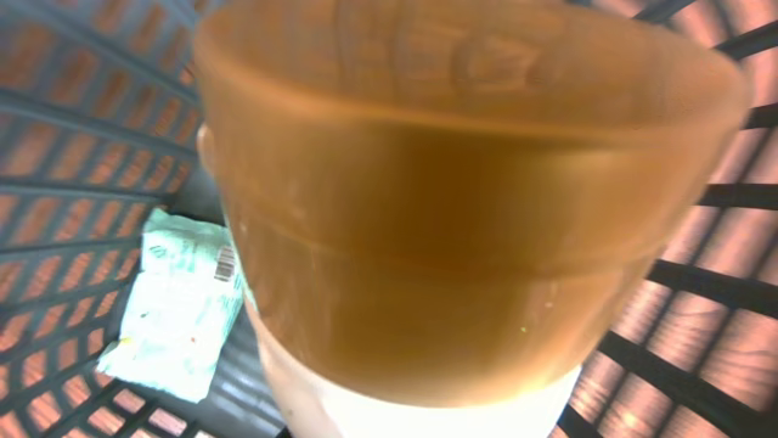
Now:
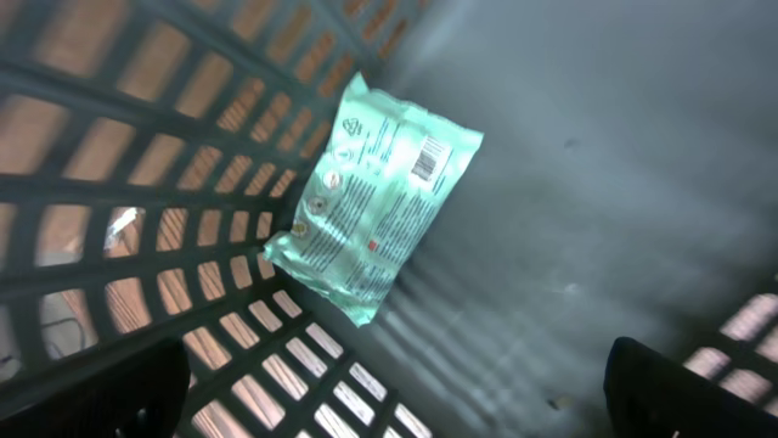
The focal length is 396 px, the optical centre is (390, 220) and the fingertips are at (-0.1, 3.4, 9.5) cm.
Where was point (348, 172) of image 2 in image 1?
[162, 286]
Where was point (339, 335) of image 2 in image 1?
[182, 411]
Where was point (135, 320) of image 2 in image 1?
out of view
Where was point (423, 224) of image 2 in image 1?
[232, 314]
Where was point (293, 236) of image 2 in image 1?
[123, 346]
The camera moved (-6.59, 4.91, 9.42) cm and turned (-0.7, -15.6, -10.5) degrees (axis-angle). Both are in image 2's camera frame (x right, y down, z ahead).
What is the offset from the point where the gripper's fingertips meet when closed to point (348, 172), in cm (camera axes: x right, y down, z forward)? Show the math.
In image 1: (162, 286)
Lens distortion: small
Without the rotation = (162, 286) rotated by (0.7, 15.6, 10.5) degrees = (282, 245)
Shift in y = 245 - 172 = 73 px
Pixels from centre = 245 - 220 = 25 px
Depth = (focal length × move down - pixels from centre × move ahead) / shift = (396 × 4.91 - 25 × 9.42) / 73 = (1944.36 - 235.5) / 73 = 1708.86 / 73 = 23.4 cm
Right of the camera = (x - centre x) × depth / focal length = (348 - 390) × 23.4 / 396 = -2.5 cm
Down from the camera = (y - centre y) × depth / focal length = (172 - 220) × 23.4 / 396 = -2.8 cm
From the fingertips = (right, down, depth) - fingertips = (-2.5, -2.8, 23.4) - (-0.1, 3.4, 9.5) = (-2.4, -6.2, 13.9) cm
Would the fingertips close on that exact spot? no
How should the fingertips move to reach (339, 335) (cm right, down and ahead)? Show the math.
In image 1: (182, 411)
Lens distortion: small
Without the rotation = (182, 411) rotated by (0.7, 15.6, 10.5) degrees = (279, 358)
Shift in x = 279 - 339 = -60 px
Pixels from centre = 279 - 390 = -111 px
Depth = (focal length × move right - pixels from centre × move ahead) / shift = (396 × (-6.59) - (-111) × 9.42) / (-60) = (-2609.64 - (-1045.62)) / (-60) = -1564.02 / (-60) = 26.1 cm
Right of the camera = (x - centre x) × depth / focal length = (339 - 390) × 26.1 / 396 = -3.4 cm
Down from the camera = (y - centre y) × depth / focal length = (335 - 220) × 26.1 / 396 = 7.6 cm
From the fingertips = (right, down, depth) - fingertips = (-3.4, 7.6, 26.1) - (-0.1, 3.4, 9.5) = (-3.3, 4.2, 16.6) cm
Would the fingertips close on that exact spot? no
